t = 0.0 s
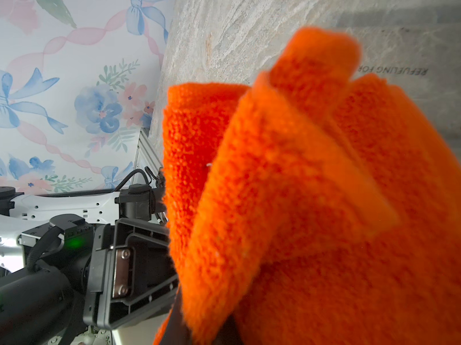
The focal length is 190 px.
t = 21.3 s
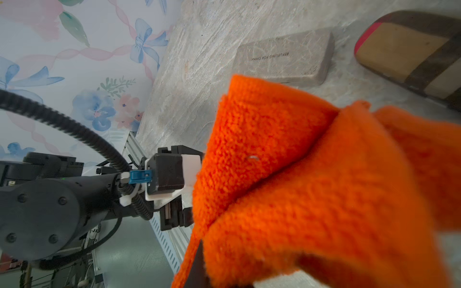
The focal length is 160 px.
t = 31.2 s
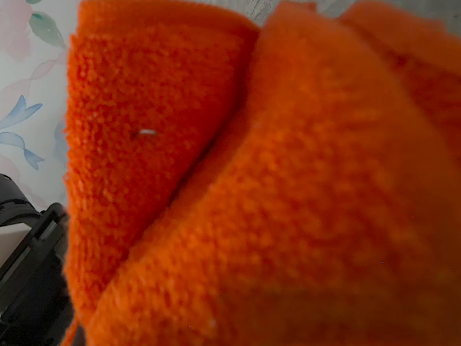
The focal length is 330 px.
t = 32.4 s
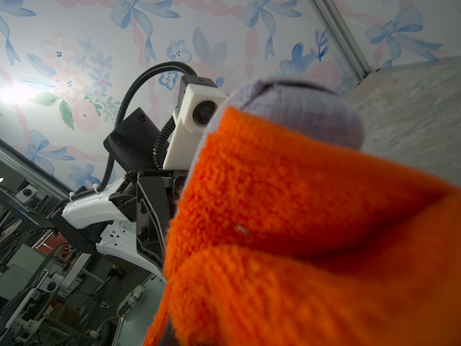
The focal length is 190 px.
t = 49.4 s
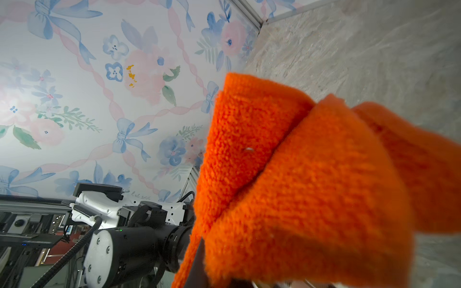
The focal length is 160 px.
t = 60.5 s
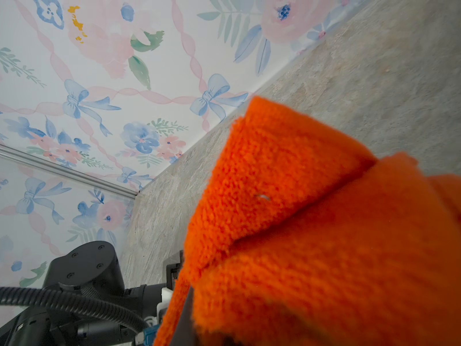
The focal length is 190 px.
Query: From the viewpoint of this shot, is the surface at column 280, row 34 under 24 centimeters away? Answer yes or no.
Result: No.
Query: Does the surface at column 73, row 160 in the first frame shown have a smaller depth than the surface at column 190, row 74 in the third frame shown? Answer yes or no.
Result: No.
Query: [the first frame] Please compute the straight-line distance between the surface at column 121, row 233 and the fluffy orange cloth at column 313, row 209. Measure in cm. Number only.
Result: 13.2
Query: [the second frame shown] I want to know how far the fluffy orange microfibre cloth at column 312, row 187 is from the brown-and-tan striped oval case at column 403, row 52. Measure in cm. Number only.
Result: 21.4
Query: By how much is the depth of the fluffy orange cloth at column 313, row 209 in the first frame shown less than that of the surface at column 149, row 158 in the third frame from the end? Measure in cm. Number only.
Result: 17.0
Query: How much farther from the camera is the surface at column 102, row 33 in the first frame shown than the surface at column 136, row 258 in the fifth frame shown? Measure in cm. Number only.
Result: 27.0
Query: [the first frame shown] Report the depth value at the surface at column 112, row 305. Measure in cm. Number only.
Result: 11.7
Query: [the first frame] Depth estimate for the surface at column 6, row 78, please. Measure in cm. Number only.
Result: 38.4
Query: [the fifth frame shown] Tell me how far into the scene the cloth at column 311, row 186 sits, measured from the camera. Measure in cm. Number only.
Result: 5.3
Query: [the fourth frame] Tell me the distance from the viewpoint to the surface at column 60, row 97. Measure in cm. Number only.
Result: 53.1
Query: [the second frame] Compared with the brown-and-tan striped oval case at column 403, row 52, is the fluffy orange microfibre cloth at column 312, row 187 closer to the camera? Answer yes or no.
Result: Yes.
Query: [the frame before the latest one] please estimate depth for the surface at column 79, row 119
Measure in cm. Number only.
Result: 57.0
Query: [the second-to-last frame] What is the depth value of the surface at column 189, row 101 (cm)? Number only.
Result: 74.2
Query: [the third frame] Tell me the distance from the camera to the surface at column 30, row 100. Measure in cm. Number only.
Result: 59.2
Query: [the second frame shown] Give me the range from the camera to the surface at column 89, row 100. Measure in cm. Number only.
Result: 58.7
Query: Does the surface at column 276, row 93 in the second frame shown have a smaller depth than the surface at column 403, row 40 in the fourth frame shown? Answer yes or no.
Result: Yes.
